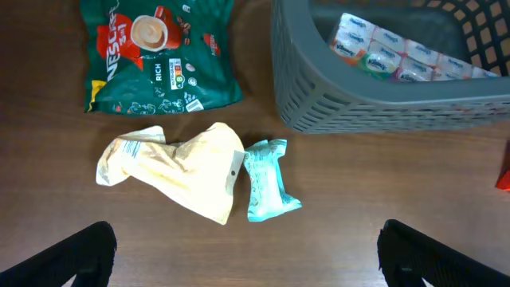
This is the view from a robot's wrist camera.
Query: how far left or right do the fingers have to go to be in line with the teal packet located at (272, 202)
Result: Right 2.3 cm.
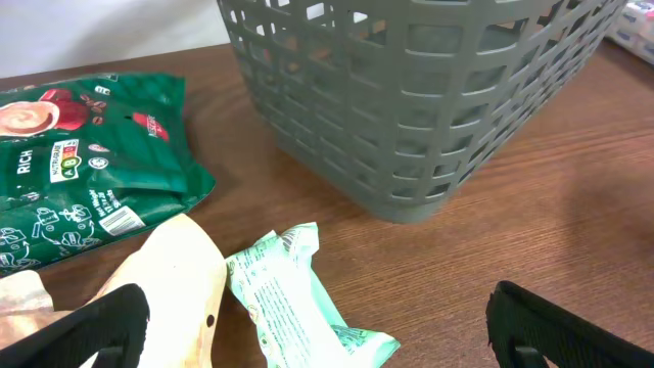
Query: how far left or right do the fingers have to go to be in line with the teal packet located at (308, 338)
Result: Left 1.0 cm.
